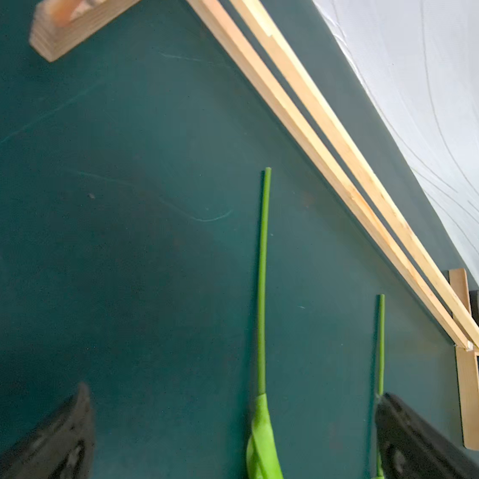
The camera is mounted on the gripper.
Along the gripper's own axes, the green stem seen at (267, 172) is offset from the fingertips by 1.0 inches right, 1.3 inches up and 6.9 inches forward.
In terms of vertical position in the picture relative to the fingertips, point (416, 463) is further down.
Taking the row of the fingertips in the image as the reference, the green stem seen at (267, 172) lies above it.
